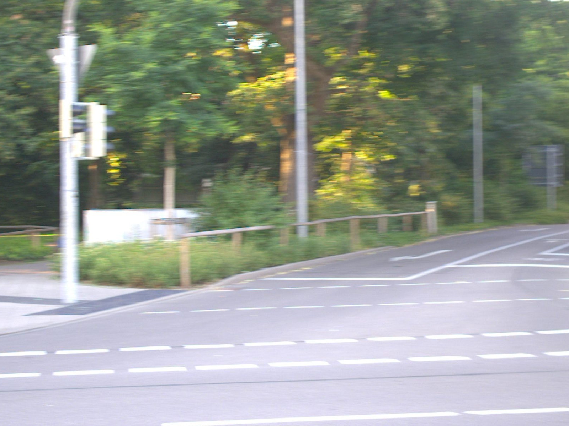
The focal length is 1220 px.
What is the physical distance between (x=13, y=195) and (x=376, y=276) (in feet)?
121

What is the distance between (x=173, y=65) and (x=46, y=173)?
35.6 metres

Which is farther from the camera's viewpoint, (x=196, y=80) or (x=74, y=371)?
(x=196, y=80)

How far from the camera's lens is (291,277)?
968 inches

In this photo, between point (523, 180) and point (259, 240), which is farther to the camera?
point (523, 180)

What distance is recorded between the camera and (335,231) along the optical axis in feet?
99.8

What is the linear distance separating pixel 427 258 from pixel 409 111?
9491 mm

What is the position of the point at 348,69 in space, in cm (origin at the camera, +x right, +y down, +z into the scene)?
(184, -412, 3511)

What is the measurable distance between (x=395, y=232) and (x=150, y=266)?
1570cm

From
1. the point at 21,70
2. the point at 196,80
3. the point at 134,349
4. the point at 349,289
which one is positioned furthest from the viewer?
the point at 21,70

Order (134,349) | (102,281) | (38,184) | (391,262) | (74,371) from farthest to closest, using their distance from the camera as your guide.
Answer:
(38,184) → (391,262) → (102,281) → (134,349) → (74,371)

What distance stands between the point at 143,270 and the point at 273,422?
43.1 ft

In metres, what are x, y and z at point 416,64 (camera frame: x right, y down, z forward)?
(4.01, -4.49, 37.07)

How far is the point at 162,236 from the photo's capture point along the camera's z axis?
90.3ft

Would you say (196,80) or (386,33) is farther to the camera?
(386,33)

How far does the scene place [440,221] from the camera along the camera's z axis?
40.3 metres

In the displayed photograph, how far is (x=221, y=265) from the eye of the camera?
22.2 meters

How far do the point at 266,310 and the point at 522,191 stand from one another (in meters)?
42.8

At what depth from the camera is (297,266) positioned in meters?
26.3

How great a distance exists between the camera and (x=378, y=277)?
2395cm

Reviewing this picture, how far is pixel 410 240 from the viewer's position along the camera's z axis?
116 feet

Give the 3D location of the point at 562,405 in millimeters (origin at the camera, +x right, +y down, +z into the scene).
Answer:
(2159, 1486, 9503)

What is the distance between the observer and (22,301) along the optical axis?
786 inches
